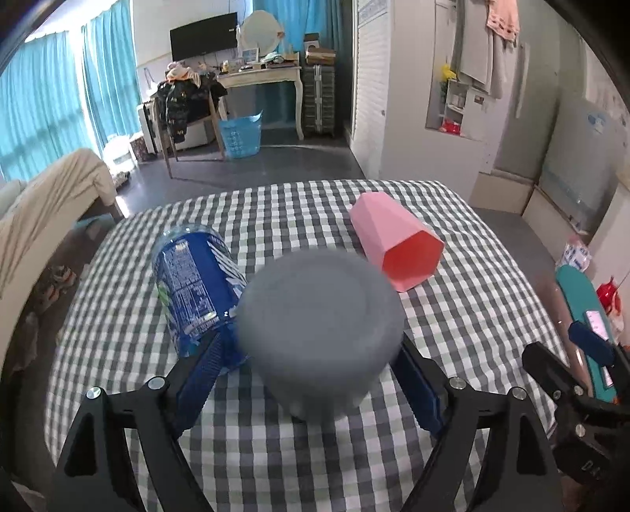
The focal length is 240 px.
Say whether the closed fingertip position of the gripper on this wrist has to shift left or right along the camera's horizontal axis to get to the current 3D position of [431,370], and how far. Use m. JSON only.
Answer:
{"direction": "right", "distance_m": 0.047}

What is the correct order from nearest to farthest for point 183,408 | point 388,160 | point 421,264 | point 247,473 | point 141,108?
1. point 183,408
2. point 247,473
3. point 421,264
4. point 388,160
5. point 141,108

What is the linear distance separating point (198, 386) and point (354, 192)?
31.6cm

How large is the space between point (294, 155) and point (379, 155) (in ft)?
2.94

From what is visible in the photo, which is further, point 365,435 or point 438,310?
point 438,310

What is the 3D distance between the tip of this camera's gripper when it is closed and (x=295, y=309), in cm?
5.0

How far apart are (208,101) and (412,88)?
4.407ft

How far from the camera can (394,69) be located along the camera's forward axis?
2.347 ft

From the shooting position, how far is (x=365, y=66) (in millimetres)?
1069

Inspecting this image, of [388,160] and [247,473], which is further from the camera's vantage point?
[388,160]

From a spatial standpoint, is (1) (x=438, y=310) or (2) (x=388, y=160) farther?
(2) (x=388, y=160)

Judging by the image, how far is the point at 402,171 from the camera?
1.10 m

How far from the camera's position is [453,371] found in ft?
0.53

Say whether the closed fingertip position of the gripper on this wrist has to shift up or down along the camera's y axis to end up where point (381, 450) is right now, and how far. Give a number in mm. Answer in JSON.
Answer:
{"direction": "down", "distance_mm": 89}

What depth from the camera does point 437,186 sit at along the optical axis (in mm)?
353

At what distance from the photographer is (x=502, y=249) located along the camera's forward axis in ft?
0.84

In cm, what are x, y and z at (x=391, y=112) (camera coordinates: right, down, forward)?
(38.4, -70.7, 87.1)

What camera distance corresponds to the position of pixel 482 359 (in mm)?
163

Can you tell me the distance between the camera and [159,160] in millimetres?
1995

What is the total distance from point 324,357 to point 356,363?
0.035 ft

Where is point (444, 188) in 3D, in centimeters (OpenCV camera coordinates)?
(24.0, -14.1, 35.3)

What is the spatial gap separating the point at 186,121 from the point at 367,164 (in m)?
1.24

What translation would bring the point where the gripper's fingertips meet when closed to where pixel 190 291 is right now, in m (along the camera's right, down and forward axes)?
(-0.073, -0.021, 0.011)

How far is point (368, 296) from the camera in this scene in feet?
0.29

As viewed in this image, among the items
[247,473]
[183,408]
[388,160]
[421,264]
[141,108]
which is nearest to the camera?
[183,408]

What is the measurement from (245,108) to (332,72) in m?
1.02

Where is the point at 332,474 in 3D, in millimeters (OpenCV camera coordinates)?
(17, 135, 117)
